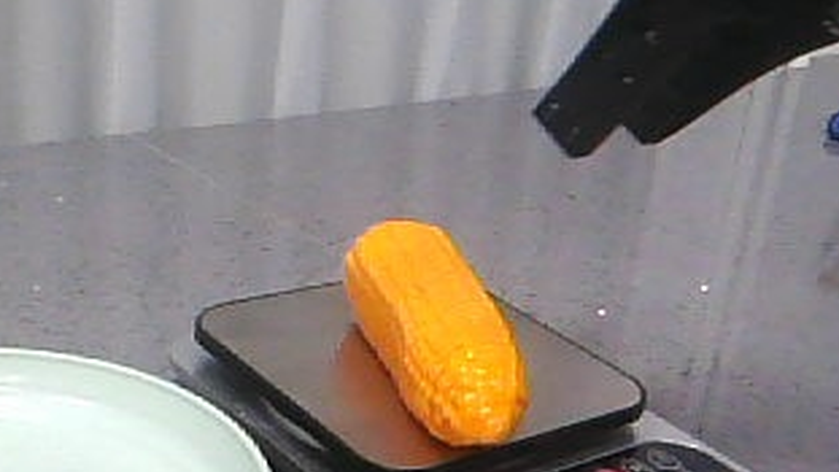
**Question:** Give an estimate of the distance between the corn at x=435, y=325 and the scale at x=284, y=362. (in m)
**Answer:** 0.066 m

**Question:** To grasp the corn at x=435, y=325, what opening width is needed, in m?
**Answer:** 0.045 m

